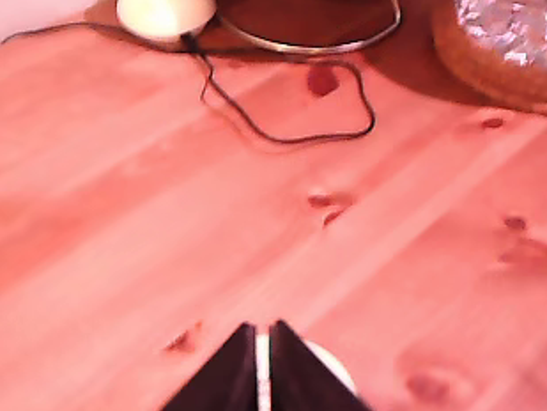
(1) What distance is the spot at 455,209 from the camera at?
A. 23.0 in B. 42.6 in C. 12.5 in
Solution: A
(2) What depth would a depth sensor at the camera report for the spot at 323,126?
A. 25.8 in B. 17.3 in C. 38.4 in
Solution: A
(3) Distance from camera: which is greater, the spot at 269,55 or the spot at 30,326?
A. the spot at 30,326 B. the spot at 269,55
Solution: B
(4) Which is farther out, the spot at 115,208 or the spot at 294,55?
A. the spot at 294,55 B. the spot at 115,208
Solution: A
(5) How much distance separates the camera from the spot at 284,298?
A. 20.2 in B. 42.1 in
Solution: A
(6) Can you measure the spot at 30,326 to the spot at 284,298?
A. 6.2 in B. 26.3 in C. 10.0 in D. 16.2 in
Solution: A
